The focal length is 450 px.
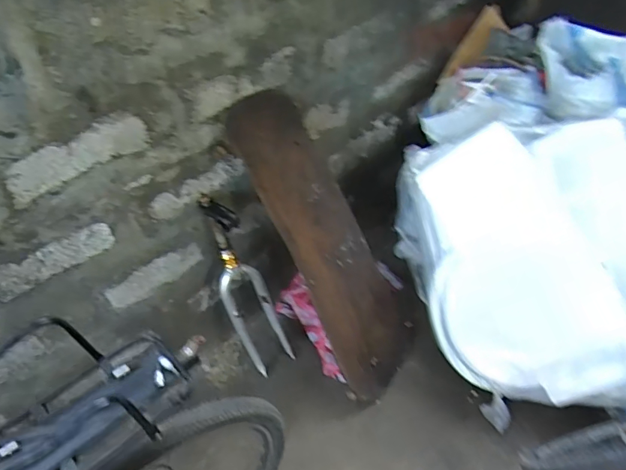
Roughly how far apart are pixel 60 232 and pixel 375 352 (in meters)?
0.909

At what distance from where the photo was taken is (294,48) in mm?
1152

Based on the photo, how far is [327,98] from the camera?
132.0 centimetres

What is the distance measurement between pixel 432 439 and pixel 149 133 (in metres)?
1.101

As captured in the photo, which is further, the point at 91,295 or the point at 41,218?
the point at 91,295

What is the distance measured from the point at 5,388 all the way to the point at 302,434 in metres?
0.774

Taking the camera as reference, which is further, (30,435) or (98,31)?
(98,31)

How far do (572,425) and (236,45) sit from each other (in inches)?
51.08

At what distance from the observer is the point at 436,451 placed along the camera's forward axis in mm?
1260

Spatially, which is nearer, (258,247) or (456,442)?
(456,442)

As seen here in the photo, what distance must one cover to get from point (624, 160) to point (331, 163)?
813mm

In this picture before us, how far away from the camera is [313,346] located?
1505 millimetres

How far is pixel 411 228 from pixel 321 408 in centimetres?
64.3

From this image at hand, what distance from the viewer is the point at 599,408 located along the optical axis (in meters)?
1.154

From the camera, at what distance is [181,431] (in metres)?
0.746

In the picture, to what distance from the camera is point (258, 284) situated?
136.5cm

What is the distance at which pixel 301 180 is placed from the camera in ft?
3.953

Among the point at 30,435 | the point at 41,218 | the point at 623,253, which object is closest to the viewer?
the point at 30,435

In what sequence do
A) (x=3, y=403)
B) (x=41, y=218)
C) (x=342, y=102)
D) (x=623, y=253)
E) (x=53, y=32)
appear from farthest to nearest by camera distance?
(x=342, y=102) → (x=623, y=253) → (x=3, y=403) → (x=41, y=218) → (x=53, y=32)

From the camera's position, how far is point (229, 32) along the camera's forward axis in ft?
3.343

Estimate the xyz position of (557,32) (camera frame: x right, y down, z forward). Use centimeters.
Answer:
(81.6, -67.7, 150.5)

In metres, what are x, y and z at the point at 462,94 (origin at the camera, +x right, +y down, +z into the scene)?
(0.532, -0.498, 1.603)

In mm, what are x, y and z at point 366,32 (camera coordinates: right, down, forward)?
(155, -584, 1304)
